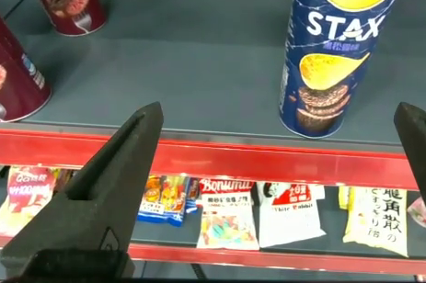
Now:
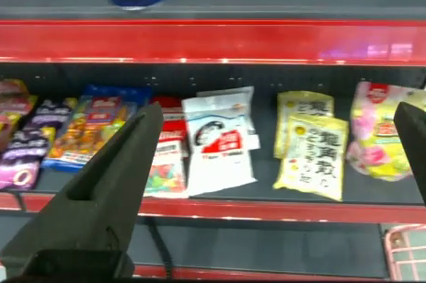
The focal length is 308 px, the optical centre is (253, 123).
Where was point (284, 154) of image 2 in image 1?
[350, 206]
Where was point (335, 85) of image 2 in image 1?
hidden
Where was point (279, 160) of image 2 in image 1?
[346, 212]
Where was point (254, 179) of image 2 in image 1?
[323, 232]
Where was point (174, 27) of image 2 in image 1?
[355, 157]
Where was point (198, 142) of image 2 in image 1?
[268, 194]
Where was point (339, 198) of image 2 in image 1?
[405, 253]
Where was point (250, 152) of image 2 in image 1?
[318, 203]
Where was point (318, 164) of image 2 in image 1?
[385, 218]
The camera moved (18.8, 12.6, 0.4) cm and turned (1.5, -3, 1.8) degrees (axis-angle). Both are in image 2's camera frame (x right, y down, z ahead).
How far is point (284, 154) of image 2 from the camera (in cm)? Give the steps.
Same point in image 1: (350, 206)
Lens distortion: small
Without the rotation = (350, 206) rotated by (-1.5, 3, -1.8) degrees = (372, 213)
Shift in x = 372 − 284 = 88 px
Pixels from centre = 372 − 253 = 119 px
Depth = (focal length × move right − pixels from centre × move ahead) ÷ shift = (308 × 18.8 − 119 × 0.4) ÷ 88 = (5790.4 − 47.6) ÷ 88 = 5742.8 ÷ 88 = 65.3 cm
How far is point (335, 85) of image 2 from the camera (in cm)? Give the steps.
Same point in image 1: hidden, so can't triangulate
Estimated depth ≈ 74.8 cm
